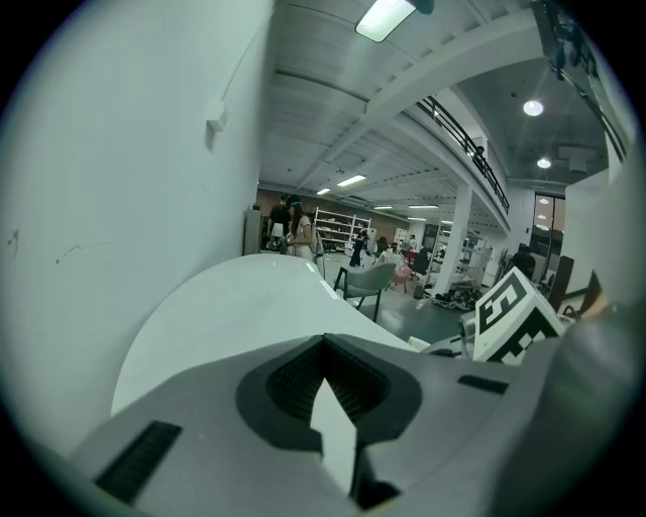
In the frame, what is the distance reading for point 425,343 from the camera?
411mm

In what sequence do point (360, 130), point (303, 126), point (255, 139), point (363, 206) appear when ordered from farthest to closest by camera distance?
1. point (363, 206)
2. point (303, 126)
3. point (360, 130)
4. point (255, 139)

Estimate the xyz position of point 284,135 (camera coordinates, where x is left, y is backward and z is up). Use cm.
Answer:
(66.6, -228.7, 226.2)

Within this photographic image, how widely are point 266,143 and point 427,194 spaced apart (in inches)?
181.11

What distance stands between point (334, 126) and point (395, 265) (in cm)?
227.3

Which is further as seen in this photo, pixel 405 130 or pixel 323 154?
pixel 323 154

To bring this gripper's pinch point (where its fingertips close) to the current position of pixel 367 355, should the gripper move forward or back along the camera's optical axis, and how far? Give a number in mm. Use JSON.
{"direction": "back", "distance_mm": 42}

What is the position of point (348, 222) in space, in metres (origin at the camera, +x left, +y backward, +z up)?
(-0.880, -4.714, 1.190)

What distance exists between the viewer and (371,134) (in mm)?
1977

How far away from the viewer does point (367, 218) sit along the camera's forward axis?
15.840 ft

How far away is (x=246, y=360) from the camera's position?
0.201 feet

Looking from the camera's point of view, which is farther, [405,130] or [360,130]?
[360,130]

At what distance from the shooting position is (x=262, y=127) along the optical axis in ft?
4.400

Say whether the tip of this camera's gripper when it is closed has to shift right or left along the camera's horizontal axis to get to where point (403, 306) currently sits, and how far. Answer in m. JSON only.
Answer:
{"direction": "right", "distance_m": 1.291}

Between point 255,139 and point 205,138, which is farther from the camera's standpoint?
point 255,139

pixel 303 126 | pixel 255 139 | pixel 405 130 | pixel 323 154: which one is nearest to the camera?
pixel 255 139

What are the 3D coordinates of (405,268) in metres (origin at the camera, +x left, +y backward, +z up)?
(-2.130, -3.576, -0.200)

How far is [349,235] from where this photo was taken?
4.658 metres

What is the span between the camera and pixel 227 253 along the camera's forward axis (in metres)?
0.922

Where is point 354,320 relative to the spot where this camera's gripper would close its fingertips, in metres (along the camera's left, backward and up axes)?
(-0.087, -0.298, -0.117)

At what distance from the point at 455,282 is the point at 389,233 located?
8.770ft

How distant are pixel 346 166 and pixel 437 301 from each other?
3556 millimetres

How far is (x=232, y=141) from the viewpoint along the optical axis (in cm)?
61.6

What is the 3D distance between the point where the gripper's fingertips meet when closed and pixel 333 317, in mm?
318

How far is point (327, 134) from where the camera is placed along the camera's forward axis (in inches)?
85.61

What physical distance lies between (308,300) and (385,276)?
984 millimetres

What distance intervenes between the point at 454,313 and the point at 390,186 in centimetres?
348.8
